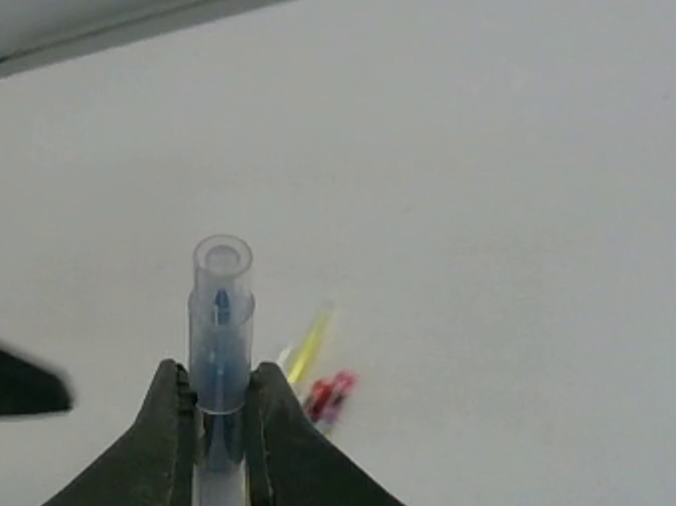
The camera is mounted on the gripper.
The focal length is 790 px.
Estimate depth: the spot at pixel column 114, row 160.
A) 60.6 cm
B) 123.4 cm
A)

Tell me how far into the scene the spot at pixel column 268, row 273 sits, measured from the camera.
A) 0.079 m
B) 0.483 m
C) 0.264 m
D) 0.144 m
B)

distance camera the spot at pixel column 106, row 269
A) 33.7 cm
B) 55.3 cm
B)

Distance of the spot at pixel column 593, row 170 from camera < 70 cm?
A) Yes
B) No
A)

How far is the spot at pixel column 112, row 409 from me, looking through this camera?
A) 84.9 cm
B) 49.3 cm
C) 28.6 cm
B)

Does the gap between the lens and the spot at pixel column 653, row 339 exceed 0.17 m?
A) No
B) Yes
B)

